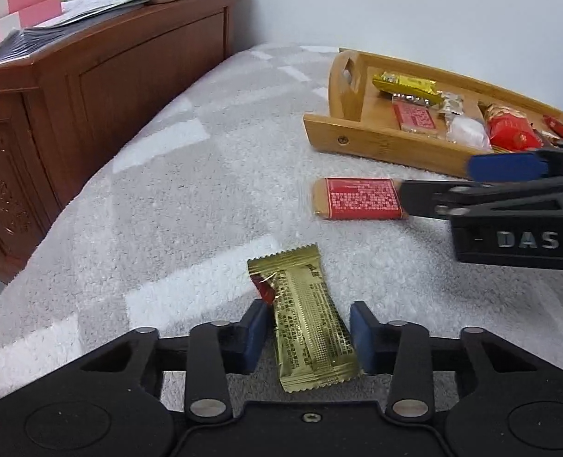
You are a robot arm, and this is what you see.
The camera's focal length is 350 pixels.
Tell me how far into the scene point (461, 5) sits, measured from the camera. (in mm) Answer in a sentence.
By my estimate, point (461, 5) is 497 mm from the camera.
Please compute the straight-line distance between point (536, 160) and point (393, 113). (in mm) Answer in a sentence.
The actual distance between point (536, 160) and point (393, 113) is close to 179 mm.
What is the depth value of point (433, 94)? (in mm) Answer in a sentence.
Point (433, 94) has a depth from the camera of 308 mm.
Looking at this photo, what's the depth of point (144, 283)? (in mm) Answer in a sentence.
Point (144, 283) is at a depth of 188 mm.
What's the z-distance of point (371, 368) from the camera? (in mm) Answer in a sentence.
Along the camera's viewing axis, point (371, 368) is 98 mm out.
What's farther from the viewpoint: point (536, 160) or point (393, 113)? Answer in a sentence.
For point (536, 160) versus point (393, 113), the deeper object is point (393, 113).
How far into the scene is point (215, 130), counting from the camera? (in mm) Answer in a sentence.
Along the camera's viewing axis, point (215, 130) is 310 mm out.
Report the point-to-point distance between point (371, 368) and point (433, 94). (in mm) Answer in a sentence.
In the real scene, point (371, 368) and point (433, 94) are separated by 304 mm, point to point.
